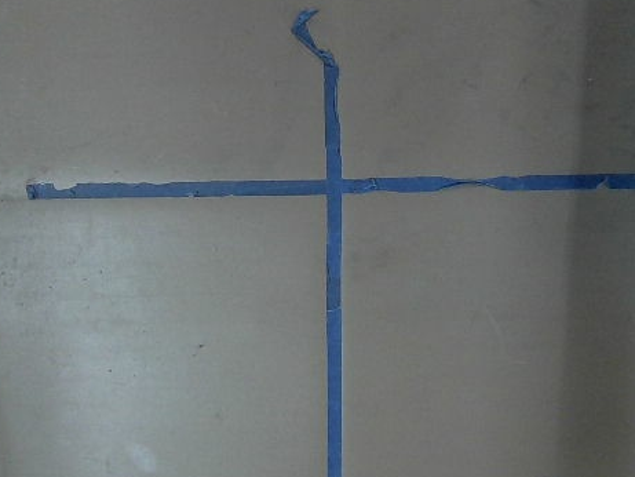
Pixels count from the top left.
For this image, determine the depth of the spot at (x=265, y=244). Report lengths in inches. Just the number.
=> 17.2
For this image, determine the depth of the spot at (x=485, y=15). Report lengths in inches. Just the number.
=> 16.5
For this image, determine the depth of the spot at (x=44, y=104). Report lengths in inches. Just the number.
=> 16.7
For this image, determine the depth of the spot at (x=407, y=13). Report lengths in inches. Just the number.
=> 16.5
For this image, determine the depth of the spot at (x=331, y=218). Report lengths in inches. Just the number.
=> 17.1
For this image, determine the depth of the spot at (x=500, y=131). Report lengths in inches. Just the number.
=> 16.8
